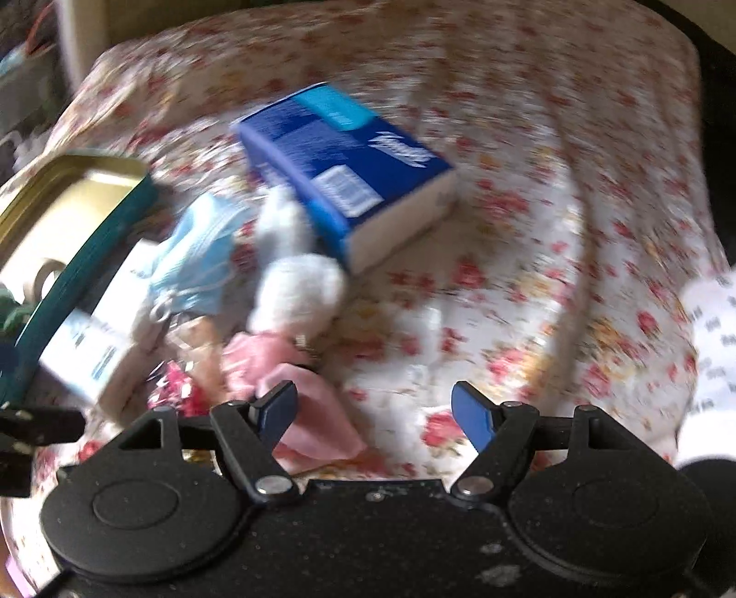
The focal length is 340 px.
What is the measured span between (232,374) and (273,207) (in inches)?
4.27

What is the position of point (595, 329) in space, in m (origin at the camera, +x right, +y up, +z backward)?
(0.156, -0.019, -0.211)

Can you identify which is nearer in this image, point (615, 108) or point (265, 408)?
point (265, 408)

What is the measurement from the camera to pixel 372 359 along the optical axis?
0.207m

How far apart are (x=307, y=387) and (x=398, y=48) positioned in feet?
1.855

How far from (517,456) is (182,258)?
0.643 ft

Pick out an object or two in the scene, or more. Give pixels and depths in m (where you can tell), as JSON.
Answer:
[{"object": "pink cloth", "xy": [313, 414], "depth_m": 0.156}, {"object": "white patterned sock", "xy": [709, 350]}, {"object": "floral bedspread", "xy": [529, 184], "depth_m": 0.303}]

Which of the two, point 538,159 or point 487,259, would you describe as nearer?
point 487,259

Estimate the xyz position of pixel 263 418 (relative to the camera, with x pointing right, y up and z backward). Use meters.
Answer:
(-0.033, -0.034, -0.092)

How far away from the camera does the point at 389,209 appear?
20.1 cm

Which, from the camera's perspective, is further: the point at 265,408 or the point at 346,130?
the point at 346,130

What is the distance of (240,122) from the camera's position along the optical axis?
9.34 inches

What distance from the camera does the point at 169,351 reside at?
0.627 ft

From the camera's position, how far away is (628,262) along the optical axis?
0.256 meters

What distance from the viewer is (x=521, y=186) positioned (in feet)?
0.985

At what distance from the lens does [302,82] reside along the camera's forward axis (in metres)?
0.397

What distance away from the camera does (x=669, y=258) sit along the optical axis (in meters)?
0.289

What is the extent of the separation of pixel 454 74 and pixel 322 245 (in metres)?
0.442
